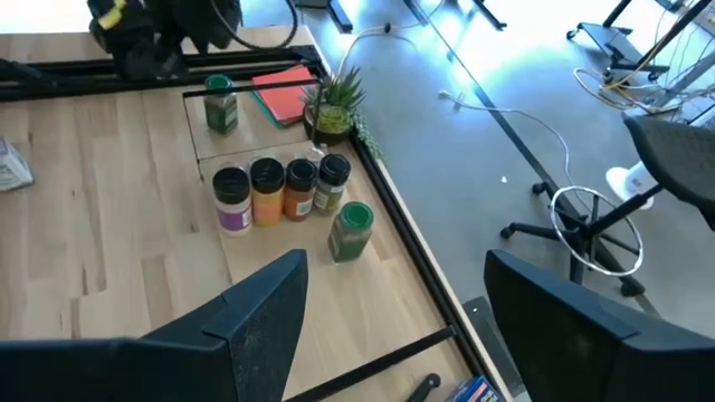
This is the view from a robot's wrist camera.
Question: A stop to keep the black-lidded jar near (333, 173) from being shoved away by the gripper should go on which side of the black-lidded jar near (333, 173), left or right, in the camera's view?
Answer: left

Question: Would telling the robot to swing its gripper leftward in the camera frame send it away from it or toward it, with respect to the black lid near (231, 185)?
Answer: toward it

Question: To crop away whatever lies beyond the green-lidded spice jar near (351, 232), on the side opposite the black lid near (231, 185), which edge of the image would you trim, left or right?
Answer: right

